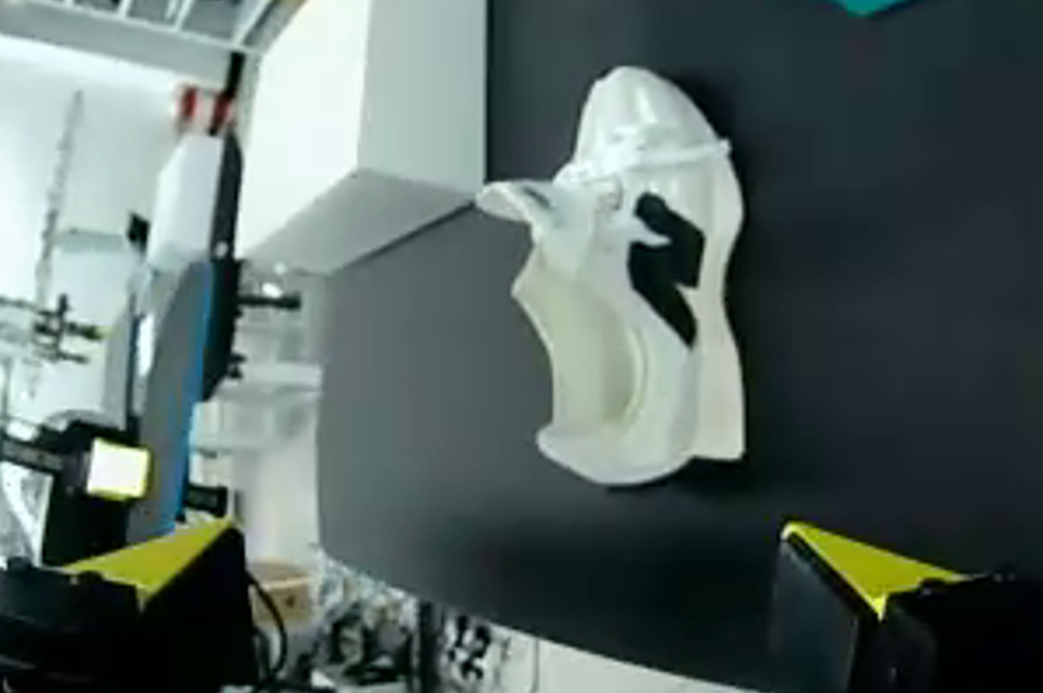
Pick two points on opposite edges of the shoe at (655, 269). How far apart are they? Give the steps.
True span ≈ 13.9 cm
Opposite edges: (520, 304), (731, 251)
Apparent span = √((731 - 520)² + (304 - 251)²) = 218 px
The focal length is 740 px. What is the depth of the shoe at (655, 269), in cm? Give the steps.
Depth = focal length × true span / apparent span = 740 × 13.9 / 218 = 47.2 cm
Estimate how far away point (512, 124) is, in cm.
70.2
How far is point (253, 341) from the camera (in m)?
2.71
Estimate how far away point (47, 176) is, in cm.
393.9
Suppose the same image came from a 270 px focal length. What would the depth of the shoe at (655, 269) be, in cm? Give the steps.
Depth = focal length × true span / apparent span = 270 × 13.9 / 218 = 17.2 cm
